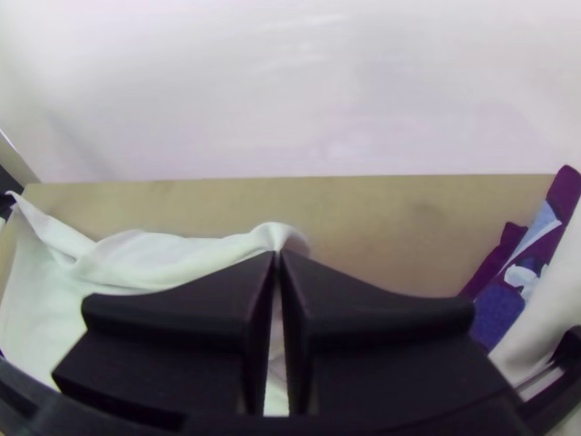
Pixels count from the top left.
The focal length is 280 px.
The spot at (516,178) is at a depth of 8.4 in.
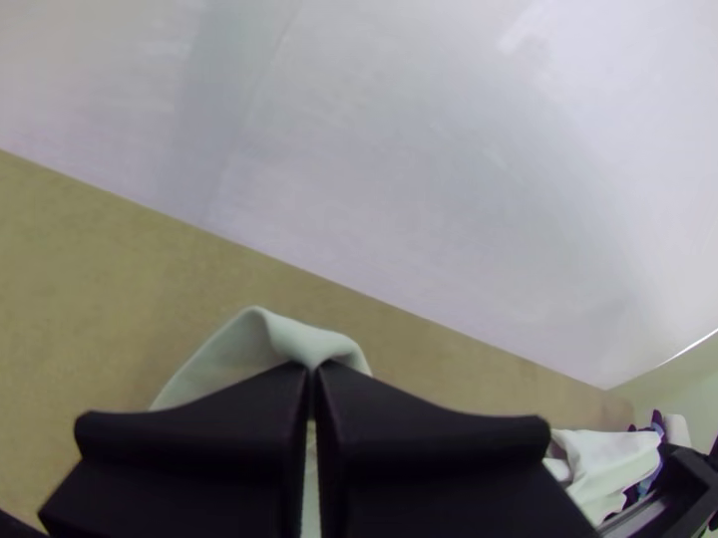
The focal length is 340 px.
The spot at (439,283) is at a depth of 17.6 in.
